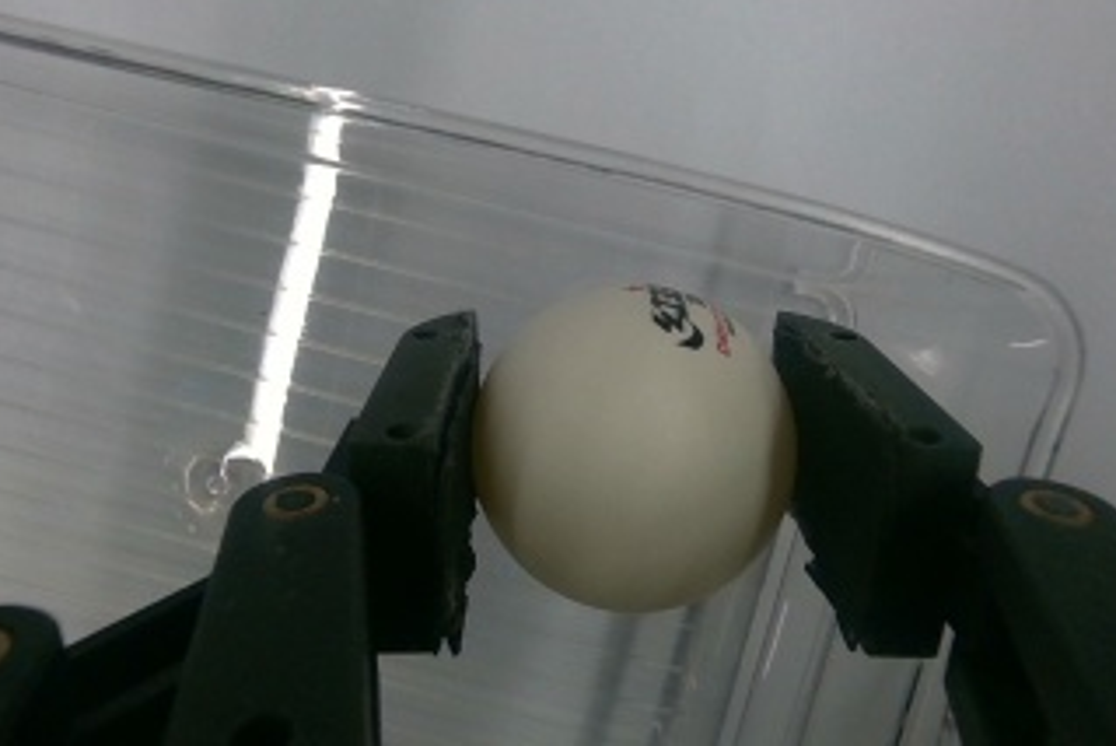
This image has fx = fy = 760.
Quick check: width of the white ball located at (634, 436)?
around 3.2 cm
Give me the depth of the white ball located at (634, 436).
around 6.9 cm
